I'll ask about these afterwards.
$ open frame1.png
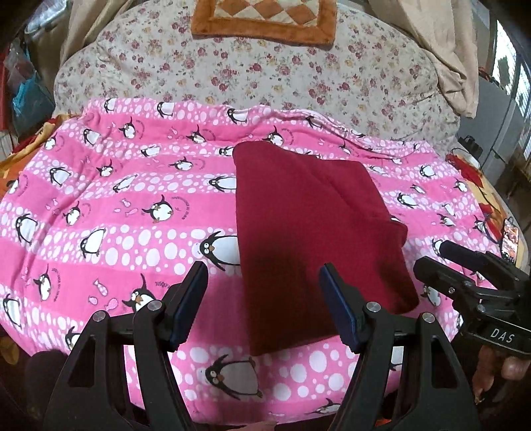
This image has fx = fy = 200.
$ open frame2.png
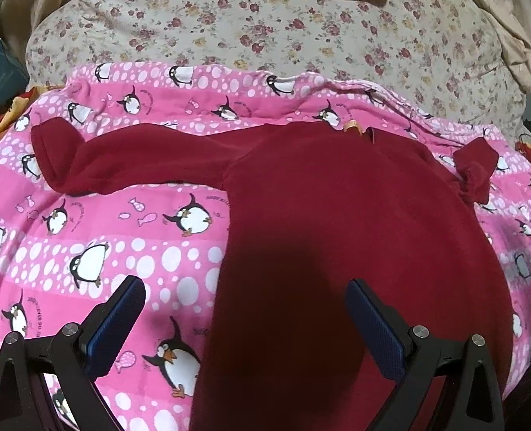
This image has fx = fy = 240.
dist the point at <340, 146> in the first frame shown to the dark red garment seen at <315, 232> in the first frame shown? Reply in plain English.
Just about 15.3 in.
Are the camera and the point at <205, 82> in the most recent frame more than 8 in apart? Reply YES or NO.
YES
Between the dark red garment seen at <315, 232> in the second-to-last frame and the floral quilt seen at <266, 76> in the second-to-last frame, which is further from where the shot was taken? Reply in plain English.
My answer is the floral quilt.
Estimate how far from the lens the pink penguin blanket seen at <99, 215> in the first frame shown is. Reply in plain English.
It's about 9.7 in away.
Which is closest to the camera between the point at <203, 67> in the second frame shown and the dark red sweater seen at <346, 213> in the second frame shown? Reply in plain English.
That's the dark red sweater seen at <346, 213> in the second frame shown.
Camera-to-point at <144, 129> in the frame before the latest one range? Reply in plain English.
About 16.5 in from the camera.
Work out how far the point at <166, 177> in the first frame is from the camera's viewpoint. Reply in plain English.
The camera is 13.1 in from the point at <166, 177> in the first frame.
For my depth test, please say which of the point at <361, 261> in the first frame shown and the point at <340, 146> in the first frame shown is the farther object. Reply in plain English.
That would be the point at <340, 146> in the first frame shown.
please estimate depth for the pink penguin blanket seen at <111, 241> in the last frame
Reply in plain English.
Estimated at 7.7 in.
